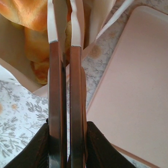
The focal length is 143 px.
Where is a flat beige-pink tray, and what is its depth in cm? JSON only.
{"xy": [141, 84], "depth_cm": 37.3}
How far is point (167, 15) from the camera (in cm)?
38.8
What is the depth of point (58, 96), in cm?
8.3
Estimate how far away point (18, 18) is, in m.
0.129
